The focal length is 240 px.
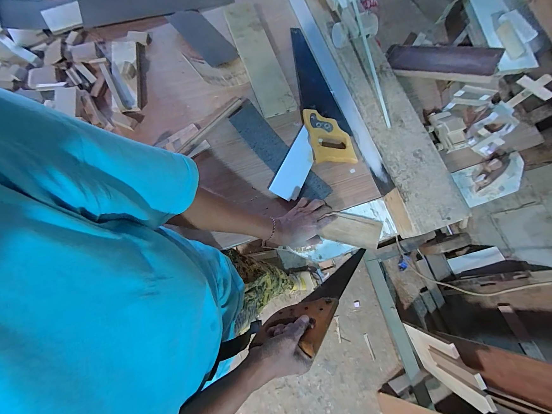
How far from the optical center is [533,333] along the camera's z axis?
98.5 cm

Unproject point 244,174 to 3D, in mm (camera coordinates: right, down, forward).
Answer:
(-72, -75, 548)

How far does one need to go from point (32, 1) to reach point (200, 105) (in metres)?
0.565

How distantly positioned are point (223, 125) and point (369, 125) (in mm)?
331

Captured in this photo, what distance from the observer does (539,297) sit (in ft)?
3.020

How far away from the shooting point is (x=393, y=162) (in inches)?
19.41

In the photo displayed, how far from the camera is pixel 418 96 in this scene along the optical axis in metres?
0.617

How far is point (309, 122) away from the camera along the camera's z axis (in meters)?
0.553

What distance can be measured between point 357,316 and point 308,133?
102.5 centimetres

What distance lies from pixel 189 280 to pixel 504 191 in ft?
2.229

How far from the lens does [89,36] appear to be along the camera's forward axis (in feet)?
2.125

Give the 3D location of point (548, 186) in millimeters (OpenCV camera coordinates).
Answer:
(915, -70, 800)

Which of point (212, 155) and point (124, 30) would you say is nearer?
point (212, 155)

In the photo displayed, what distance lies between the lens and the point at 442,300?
1.165m

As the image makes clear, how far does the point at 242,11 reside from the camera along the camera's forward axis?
648 mm

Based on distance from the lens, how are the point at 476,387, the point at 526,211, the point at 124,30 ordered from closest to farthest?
the point at 124,30
the point at 476,387
the point at 526,211

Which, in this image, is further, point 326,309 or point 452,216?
point 452,216

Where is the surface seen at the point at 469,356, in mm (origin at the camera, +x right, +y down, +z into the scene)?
(783, 606, 963)

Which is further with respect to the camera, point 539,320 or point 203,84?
point 539,320

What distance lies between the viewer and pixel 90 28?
0.644 meters

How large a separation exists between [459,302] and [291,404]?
940mm

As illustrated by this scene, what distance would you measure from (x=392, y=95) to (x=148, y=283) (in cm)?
58.6

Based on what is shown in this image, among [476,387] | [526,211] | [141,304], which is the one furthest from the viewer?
[526,211]
